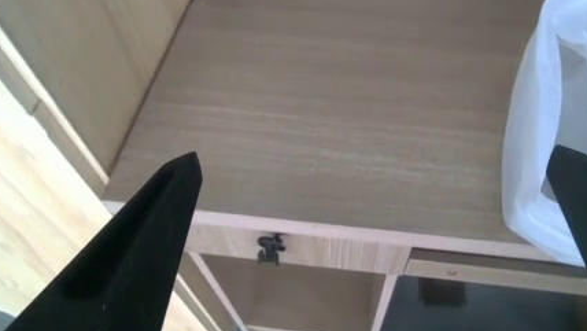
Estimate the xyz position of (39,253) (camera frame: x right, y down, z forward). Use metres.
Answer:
(-0.347, 0.121, 0.633)

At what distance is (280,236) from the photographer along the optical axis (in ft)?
1.58

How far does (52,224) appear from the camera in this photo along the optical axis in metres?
0.54

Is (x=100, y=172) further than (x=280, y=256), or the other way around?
(x=280, y=256)

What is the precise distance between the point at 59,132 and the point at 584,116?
0.53m

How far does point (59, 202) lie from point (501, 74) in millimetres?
516

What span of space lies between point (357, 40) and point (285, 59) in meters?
0.10

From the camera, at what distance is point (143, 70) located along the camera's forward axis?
0.51m

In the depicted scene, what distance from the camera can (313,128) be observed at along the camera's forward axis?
1.589 feet

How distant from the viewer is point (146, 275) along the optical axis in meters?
0.10

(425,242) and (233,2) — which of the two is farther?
(233,2)

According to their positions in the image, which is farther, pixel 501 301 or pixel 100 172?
pixel 501 301

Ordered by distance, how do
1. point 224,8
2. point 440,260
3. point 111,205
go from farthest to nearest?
point 224,8 → point 440,260 → point 111,205

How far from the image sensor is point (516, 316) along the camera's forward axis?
1028mm

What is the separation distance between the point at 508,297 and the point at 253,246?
84.2cm

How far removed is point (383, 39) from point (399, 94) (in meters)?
0.09

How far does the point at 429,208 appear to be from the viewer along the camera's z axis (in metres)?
0.42

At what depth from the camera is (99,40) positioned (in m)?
0.43

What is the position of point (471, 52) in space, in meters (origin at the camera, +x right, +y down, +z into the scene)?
(0.222, -0.140, 0.544)

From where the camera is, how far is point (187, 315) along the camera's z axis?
0.82 metres

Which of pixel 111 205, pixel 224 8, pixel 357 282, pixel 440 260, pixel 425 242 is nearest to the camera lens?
pixel 425 242

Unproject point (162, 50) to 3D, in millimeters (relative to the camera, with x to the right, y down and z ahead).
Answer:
(-155, -137, 550)

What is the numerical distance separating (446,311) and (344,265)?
0.65m
